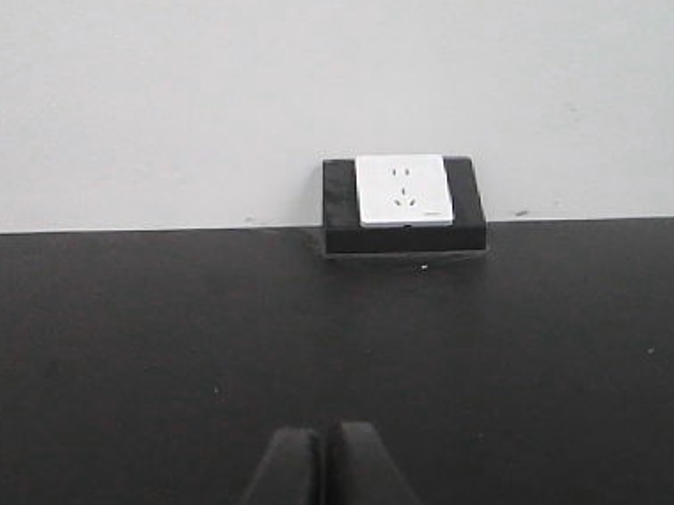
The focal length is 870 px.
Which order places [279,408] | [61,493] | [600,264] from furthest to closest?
[600,264]
[279,408]
[61,493]

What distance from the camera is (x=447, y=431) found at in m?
0.506

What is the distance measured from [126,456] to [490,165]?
51.4 centimetres

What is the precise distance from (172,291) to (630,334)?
0.355 m

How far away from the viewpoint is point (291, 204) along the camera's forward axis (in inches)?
34.36

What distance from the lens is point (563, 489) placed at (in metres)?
0.451

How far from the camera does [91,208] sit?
2.824ft

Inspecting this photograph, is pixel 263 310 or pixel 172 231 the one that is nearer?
pixel 263 310

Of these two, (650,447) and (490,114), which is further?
(490,114)

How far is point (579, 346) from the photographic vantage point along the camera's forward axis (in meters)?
0.613

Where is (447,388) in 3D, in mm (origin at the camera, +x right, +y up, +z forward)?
(70, -86, 553)

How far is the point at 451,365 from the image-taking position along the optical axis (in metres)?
0.583

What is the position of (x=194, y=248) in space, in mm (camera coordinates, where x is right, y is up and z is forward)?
(-133, 4, 814)

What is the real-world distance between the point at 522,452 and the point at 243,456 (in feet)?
0.503

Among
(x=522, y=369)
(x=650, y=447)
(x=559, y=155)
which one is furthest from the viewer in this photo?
(x=559, y=155)

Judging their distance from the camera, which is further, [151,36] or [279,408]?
[151,36]

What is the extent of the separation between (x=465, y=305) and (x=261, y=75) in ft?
1.011

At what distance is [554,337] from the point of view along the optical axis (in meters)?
0.626

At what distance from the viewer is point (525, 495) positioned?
446mm

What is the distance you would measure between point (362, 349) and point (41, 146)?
0.415 metres

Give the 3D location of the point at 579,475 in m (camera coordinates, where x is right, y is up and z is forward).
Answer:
(0.127, -0.118, 0.463)

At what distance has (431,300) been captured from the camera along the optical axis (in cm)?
69.3

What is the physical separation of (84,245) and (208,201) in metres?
0.127
